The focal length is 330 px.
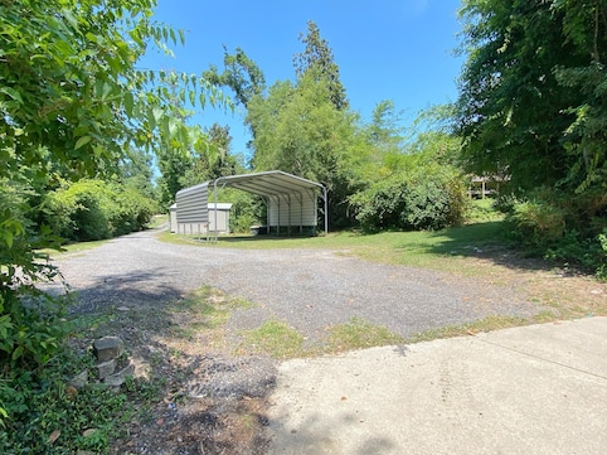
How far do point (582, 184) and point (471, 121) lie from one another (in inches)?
120

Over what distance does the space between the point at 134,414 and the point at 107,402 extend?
0.63 ft

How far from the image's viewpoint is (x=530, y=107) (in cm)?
674

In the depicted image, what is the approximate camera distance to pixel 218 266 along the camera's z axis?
23.1ft

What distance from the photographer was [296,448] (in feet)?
5.84

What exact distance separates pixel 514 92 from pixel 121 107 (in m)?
7.50

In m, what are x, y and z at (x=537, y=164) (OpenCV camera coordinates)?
(4.84, -1.31, 7.28)

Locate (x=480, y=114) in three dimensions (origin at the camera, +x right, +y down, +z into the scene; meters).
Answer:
(3.90, -2.52, 7.70)

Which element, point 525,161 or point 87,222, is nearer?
point 525,161

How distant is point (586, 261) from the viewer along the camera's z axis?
5569 mm

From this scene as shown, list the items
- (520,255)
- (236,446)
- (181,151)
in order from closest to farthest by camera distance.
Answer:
(181,151), (236,446), (520,255)

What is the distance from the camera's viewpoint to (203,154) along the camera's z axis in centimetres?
134

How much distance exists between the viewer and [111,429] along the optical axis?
1.79m

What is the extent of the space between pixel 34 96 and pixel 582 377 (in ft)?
12.1

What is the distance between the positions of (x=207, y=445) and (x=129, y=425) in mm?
510

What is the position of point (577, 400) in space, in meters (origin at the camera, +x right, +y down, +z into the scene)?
(1.77, 1.13, 2.24)

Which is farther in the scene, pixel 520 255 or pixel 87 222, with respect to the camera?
pixel 87 222

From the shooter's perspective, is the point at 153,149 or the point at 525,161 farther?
the point at 525,161

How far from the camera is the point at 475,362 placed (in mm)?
2745

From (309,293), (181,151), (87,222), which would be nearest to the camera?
(181,151)

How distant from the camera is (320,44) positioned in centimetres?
2774

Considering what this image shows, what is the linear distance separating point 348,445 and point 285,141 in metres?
15.7

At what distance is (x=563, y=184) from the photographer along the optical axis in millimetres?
6648
